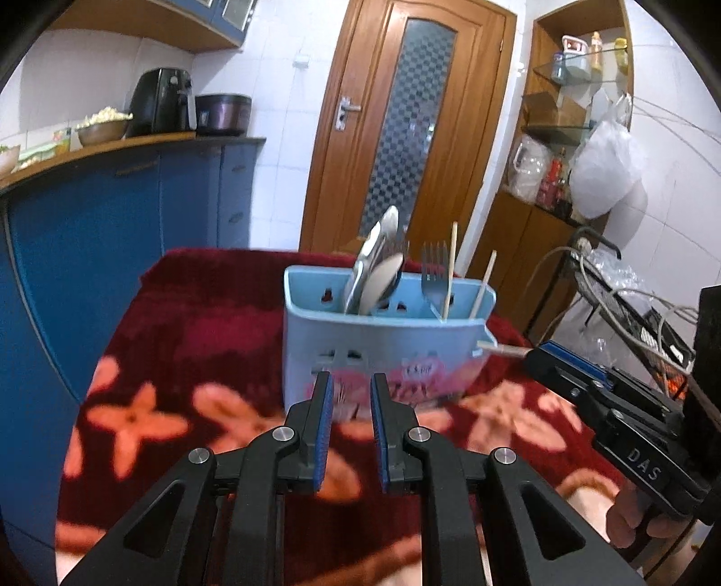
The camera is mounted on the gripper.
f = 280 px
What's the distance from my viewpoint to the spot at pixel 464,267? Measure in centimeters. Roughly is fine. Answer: It's 145 cm away.
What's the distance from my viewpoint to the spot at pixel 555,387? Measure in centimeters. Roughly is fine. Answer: It's 12 cm away.
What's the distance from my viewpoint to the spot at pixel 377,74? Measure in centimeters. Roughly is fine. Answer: It's 97 cm away.
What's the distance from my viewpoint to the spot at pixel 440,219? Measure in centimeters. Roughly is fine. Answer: It's 137 cm away.
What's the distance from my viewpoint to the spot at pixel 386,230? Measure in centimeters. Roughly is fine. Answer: It's 21 cm away.
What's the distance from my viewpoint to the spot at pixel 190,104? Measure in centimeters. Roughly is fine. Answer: It's 64 cm away.
